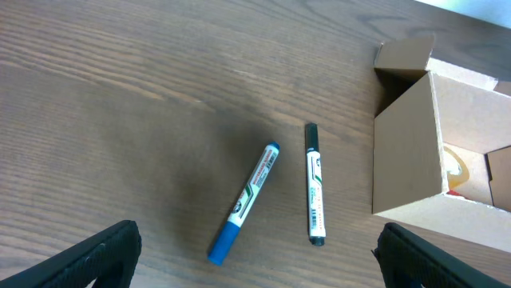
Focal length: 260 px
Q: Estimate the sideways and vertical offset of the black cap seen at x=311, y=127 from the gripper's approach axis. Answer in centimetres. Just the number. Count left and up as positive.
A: [-6.7, -4.9]
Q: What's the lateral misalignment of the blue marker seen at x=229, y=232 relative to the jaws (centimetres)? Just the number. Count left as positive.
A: 2.6
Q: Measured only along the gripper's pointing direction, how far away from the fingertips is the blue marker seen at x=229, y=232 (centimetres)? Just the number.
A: 11.4
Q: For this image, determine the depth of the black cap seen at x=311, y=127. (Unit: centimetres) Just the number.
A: 31.8
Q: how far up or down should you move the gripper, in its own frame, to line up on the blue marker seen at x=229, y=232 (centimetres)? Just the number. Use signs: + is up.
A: -11.1
